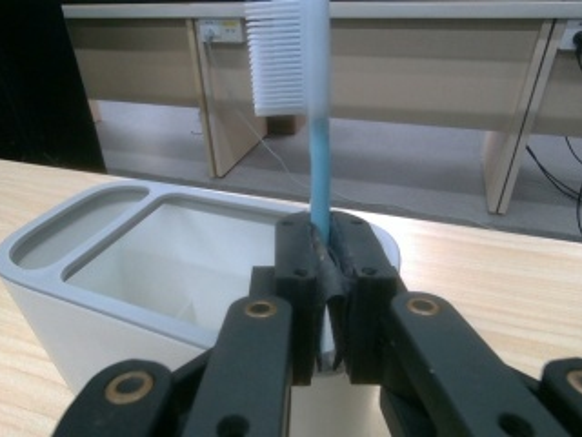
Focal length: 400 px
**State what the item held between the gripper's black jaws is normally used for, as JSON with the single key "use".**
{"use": "brushing teeth"}

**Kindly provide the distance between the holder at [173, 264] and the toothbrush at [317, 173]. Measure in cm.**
13.2

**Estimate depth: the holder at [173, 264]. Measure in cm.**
20.7

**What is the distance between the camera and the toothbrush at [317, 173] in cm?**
10.0

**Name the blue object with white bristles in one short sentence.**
It is a toothbrush.

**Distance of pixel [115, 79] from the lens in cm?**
167.1

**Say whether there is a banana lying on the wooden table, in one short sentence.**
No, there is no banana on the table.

